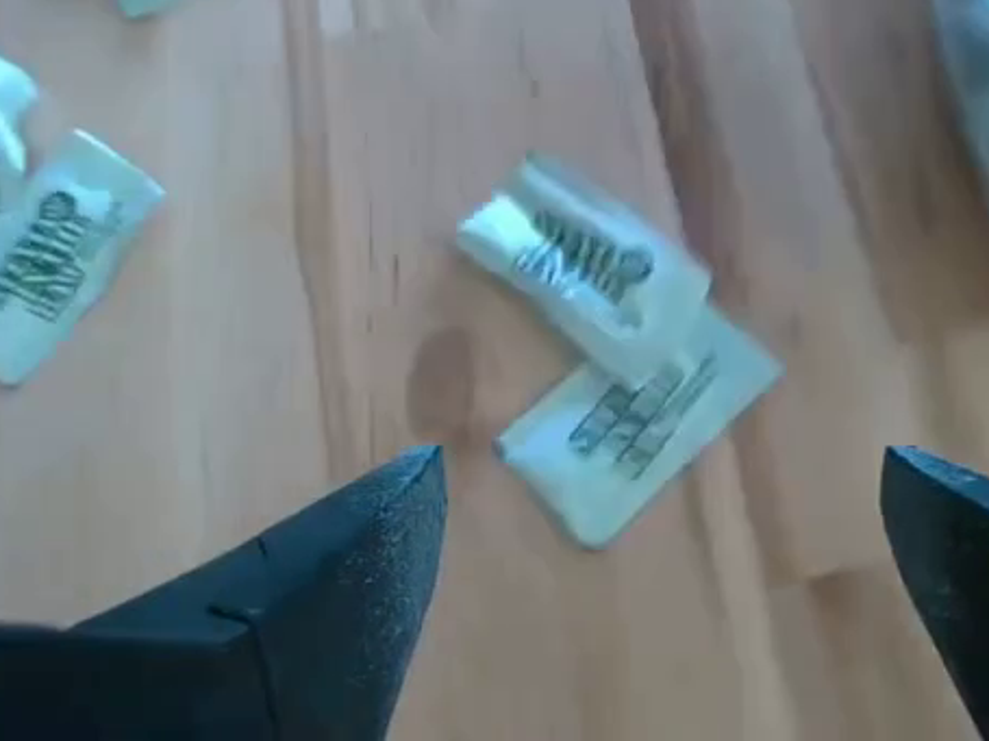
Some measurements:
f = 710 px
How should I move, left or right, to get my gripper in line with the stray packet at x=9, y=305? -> Left
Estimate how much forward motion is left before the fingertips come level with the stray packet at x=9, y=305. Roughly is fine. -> 3 inches
